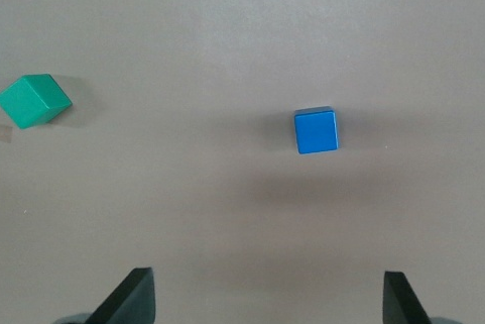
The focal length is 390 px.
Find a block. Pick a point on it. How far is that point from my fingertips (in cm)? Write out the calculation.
Where the fingertips would meet: pixel (272, 279), depth ≈ 16.4 cm
Block: pixel (34, 99), depth ≈ 46.9 cm
Ahead = object depth - fingertip depth = 46.9 - 16.4 = 30.5 cm
Right of the fingertips ≈ -30.9 cm
Down from the fingertips ≈ -10.5 cm
Straight-line distance = √(ahead² + right² + down²) = √(30.5² + (-30.9)² + (-10.5)²) = 44.7 cm
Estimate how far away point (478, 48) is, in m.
0.51
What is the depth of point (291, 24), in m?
0.50
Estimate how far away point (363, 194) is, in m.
0.55
